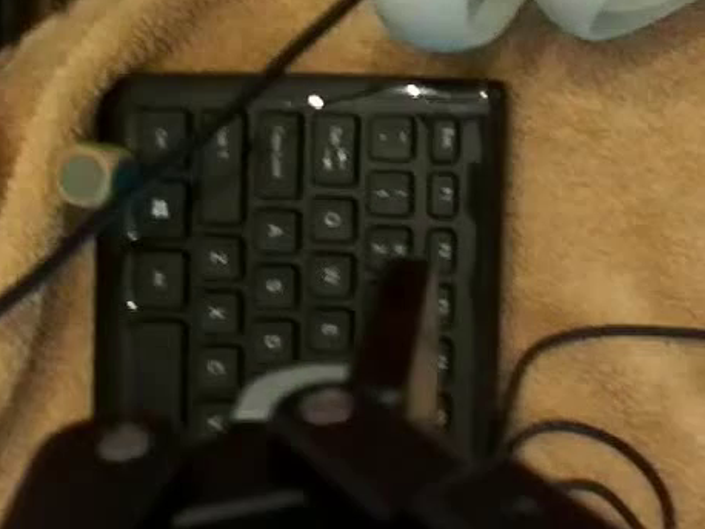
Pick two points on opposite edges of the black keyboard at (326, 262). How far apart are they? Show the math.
Real span: about 13.5 cm
Edge pixels: (99, 253), (499, 269)
Apparent span = sqrt((499 - 99)^2 + (269 - 253)^2) = 400 px
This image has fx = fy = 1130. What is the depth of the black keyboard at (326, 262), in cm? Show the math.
Distance = focal length * real span / apparent span = 1130 * 13.5 / 400 = 38.1 cm
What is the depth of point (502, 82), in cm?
38.8
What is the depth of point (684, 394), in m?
0.408
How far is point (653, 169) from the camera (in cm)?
40.4
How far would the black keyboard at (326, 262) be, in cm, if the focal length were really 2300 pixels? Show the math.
Distance = focal length * real span / apparent span = 2300 * 13.5 / 400 = 77.6 cm
